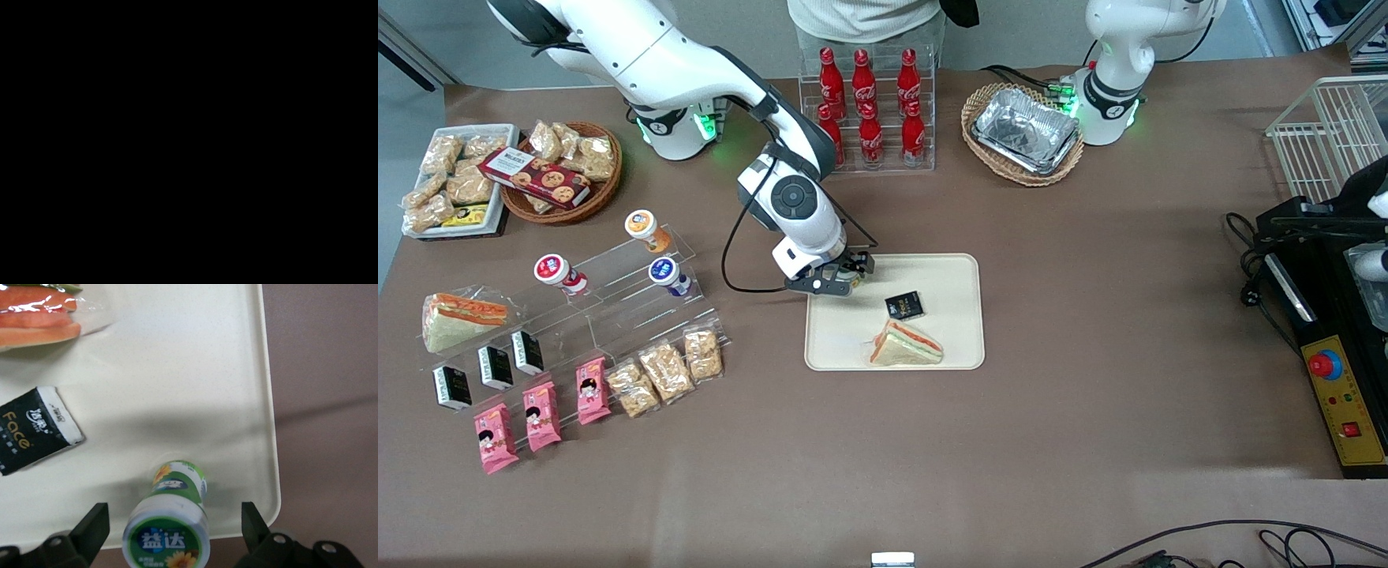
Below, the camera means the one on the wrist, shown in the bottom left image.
Along the approach direction, how far must the gripper still advance to reach the black packet located at column 35, row 429?
I'd say 37 millimetres.
From the gripper's perspective, how far above or below its aim is the black packet located at column 35, row 429?
46 millimetres up relative to the gripper axis.
Is the green gum located at column 171, row 521 less than 10 millimetres from where the fingers end?
no
